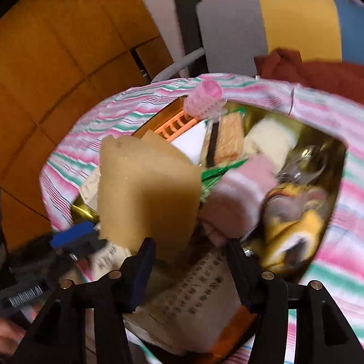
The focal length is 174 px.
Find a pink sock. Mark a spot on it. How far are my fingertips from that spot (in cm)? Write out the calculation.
Where the fingertips would meet: pixel (190, 244), depth ≈ 12.9 cm
Pink sock: pixel (240, 190), depth ≈ 13.5 cm
Forward = object depth − fingertip depth = 13.5 − 12.9 = 0.6 cm
Right of the fingertips ≈ 4.0 cm
Down from the fingertips ≈ -4.2 cm
Distance = √(forward² + right² + down²) = √(0.6² + 4.0² + (-4.2)²) = 5.8 cm
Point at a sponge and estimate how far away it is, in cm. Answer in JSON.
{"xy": [146, 196], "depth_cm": 11.5}
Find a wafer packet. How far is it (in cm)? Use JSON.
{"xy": [227, 136], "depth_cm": 18.6}
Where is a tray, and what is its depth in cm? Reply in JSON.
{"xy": [330, 155], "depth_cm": 14.4}
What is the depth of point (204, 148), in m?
0.196
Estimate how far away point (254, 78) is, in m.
0.306
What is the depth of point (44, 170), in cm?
53.4
